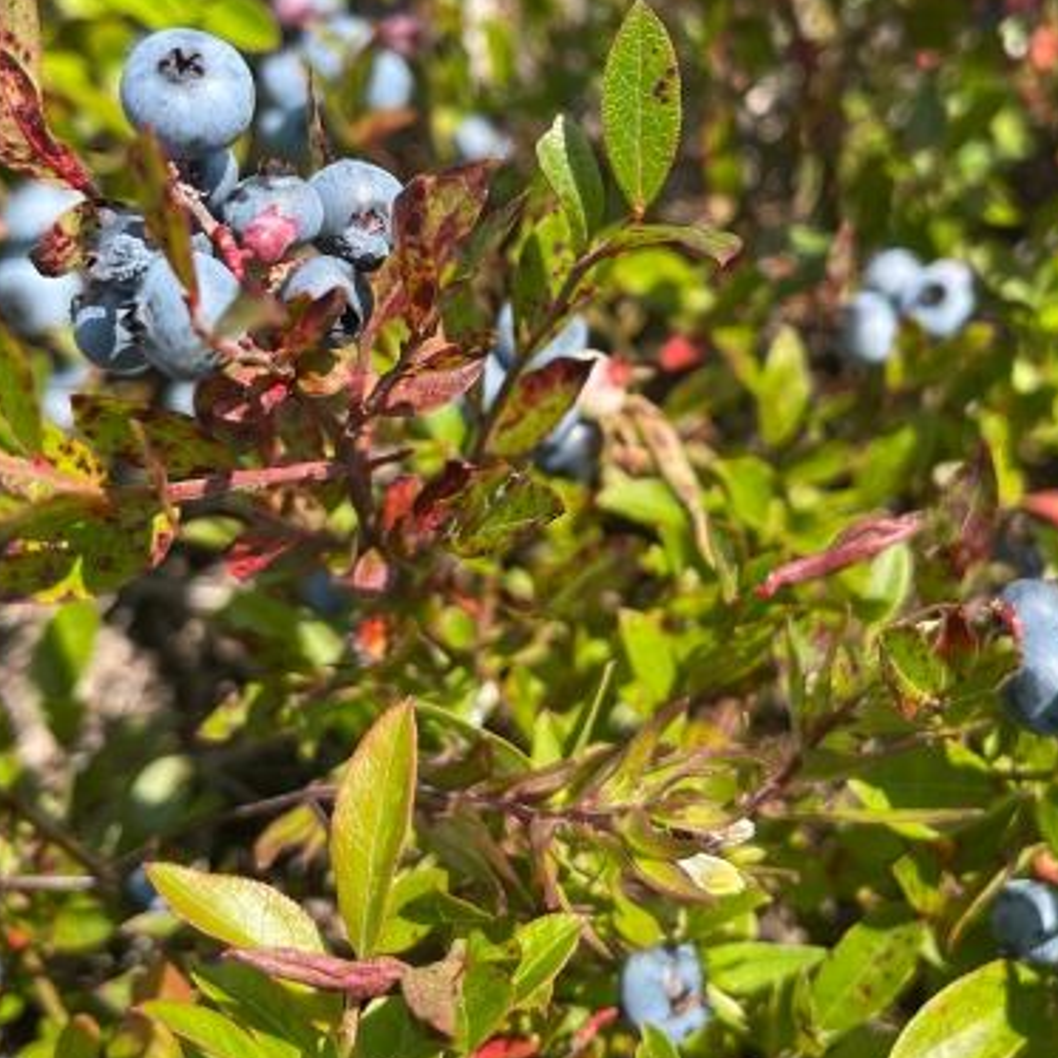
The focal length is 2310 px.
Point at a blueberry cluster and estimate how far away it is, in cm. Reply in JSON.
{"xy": [239, 234], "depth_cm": 15.8}
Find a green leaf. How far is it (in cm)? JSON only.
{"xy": [372, 823], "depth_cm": 16.3}
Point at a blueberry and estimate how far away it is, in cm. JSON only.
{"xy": [188, 92], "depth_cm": 16.0}
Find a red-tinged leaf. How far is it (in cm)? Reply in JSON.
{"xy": [18, 89], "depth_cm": 14.5}
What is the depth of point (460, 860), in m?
0.177
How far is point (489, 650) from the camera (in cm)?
22.1
